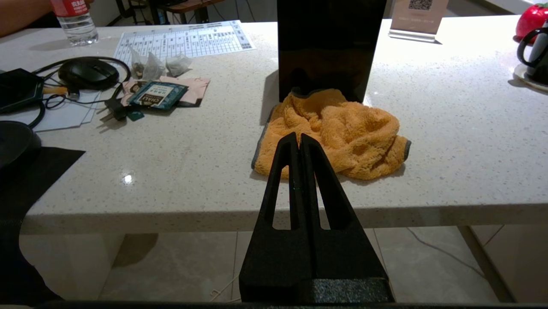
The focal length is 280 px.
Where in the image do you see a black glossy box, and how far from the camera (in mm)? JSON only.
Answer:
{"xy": [329, 47], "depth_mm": 380}

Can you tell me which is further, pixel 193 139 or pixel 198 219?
pixel 193 139

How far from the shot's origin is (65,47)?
2.105 ft

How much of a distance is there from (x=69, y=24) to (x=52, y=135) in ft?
1.250

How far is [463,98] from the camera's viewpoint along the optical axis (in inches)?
17.49

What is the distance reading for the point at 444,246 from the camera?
1119 mm

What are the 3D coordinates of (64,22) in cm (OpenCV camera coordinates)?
(-47.5, -29.8, 61.2)

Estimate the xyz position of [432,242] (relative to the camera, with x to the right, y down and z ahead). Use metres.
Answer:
(0.636, 0.352, 1.132)

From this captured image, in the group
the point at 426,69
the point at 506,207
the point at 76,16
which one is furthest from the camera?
the point at 76,16

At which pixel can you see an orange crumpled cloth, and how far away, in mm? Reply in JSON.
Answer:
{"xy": [338, 130], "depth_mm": 352}

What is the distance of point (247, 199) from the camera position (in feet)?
0.979

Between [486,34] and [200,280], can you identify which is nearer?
[486,34]

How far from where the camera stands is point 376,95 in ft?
1.510

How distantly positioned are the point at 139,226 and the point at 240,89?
275 millimetres

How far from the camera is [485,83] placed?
1.574 ft

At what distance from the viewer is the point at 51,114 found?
42.4 cm

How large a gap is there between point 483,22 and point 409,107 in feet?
1.649

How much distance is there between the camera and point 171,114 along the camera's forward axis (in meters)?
0.420

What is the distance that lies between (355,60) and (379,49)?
0.826 ft
